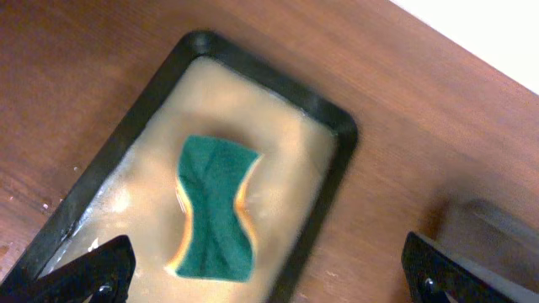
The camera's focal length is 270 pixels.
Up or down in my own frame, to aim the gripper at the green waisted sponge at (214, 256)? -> Down.
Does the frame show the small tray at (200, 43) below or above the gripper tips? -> Above.
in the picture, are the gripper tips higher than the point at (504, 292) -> Yes.
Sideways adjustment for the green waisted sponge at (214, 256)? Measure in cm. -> 4.3 centimeters to the left.
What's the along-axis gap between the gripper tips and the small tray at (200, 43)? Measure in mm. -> 214 millimeters.
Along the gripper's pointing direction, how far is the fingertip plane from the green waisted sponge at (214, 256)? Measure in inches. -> 3.4 inches.
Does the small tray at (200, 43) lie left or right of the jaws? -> Left.
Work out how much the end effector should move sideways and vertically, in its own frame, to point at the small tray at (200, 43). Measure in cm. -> 6.7 centimeters to the left and 5.1 centimeters up.
